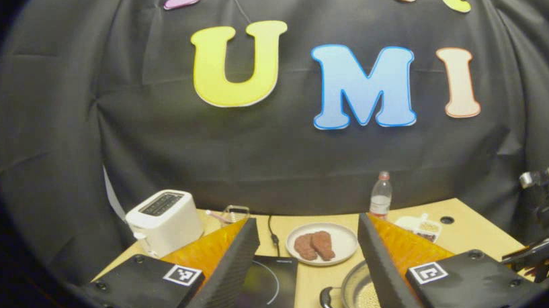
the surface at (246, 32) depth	65.2 centimeters
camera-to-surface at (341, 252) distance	55.3 centimeters
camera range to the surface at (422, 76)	58.1 centimeters
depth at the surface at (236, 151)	75.7 centimeters
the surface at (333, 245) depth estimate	59.3 centimeters
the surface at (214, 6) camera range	64.4 centimeters
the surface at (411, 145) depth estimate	64.8 centimeters
